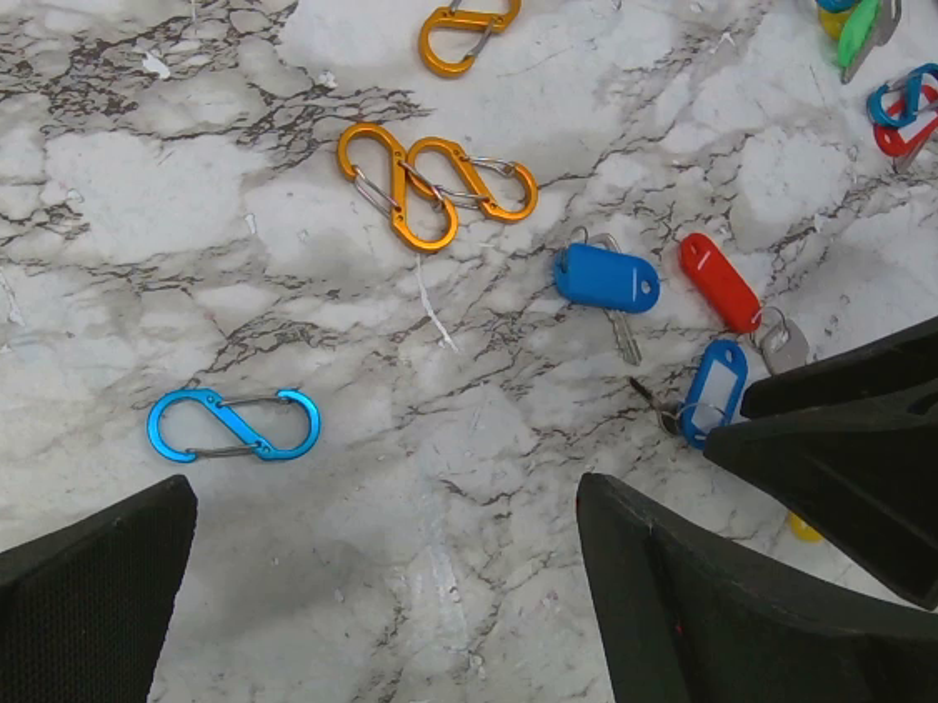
If a tracker's offset is estimated x minus true x (rightward positive), and it put the estimate on the green tag seen at (853, 40) when the truth was the blue tag seen at (595, 275), is the offset positive or negative?
Positive.

Nudge the green tag seen at (853, 40) a little rightward in the picture: are the red-tagged key seen at (705, 265) and the green tag seen at (853, 40) then further apart or closer together?
Further apart.

From the wrist camera's view, on which side of the gripper, left or right, could another object sit while sharing the blue tag seen at (595, 275)'s side?
Right.

Rotate this image 180 degrees: would the green tag seen at (853, 40) then appear lower than the red-tagged key seen at (705, 265)?
Yes.

If pixel rows were numbered from the bottom of the photo upward, which of the green tag seen at (853, 40) or the blue tag seen at (595, 275) would sit on a lower-numbered row?
The blue tag.

